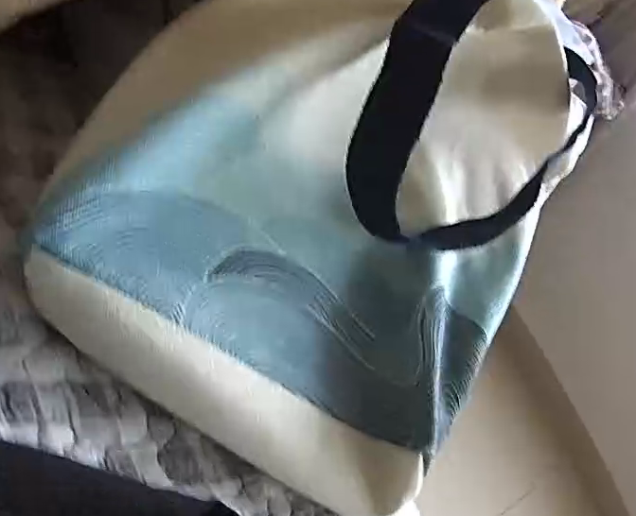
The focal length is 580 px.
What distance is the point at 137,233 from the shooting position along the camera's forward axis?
210mm

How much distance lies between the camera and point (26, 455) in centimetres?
14.8

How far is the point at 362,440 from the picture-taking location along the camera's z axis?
0.247 m

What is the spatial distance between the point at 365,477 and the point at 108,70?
29.9 cm

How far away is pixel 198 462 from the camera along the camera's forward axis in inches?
9.14

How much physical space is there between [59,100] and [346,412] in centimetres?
26.0

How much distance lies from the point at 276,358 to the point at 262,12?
14.8 centimetres

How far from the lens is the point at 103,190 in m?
0.206

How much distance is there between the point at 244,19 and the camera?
235 millimetres

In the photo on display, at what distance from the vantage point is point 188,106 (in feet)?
0.728

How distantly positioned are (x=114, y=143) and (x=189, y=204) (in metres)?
0.038

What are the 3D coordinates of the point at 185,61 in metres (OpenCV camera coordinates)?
(-0.053, -0.084, 0.231)

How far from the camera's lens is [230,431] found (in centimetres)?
22.4

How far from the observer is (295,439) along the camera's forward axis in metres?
0.233

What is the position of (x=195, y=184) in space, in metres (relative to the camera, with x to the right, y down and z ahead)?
(-0.047, -0.030, 0.225)

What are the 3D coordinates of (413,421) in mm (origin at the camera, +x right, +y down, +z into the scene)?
(44, 73, 257)

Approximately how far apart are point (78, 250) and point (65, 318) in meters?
0.028
